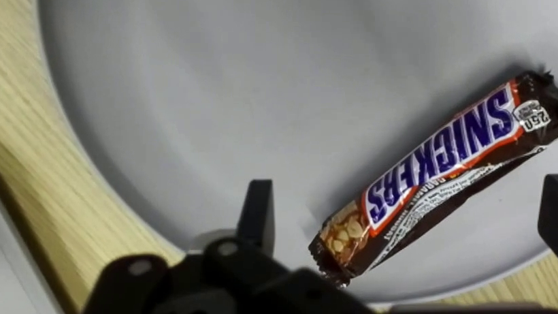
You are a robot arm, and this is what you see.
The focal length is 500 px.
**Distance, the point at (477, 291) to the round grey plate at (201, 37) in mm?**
Best guess: 198 millimeters.

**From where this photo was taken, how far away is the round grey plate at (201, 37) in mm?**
It's about 215 millimeters away.

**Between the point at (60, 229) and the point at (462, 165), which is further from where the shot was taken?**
It's the point at (60, 229).

